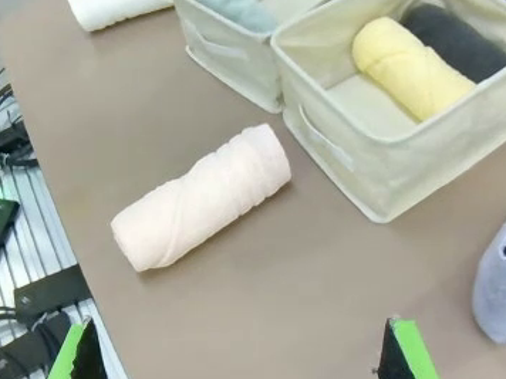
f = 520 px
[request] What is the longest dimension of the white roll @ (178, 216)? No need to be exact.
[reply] It measures roughly 8 inches.
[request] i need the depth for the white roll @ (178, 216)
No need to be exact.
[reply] That's 22 inches.
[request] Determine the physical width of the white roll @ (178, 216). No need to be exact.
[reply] Just about 3 inches.
